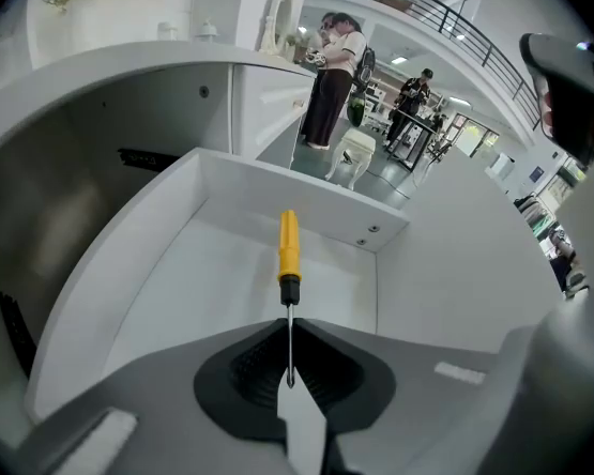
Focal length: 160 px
Prompt: What's the depth of the open drawer @ 172,295 in this frame?
[A] 0.06 meters [B] 0.15 meters [C] 0.09 meters
Response: [B] 0.15 meters

Prompt: I need the actual distance from the open drawer @ 172,295 to the surface at 225,193, not the on-screen one.
[A] 0.16 meters [B] 0.08 meters
Response: [A] 0.16 meters

Prompt: Which sits further from the lens, the surface at 319,258 or the surface at 267,308?
[A] the surface at 319,258 [B] the surface at 267,308
Response: [A] the surface at 319,258

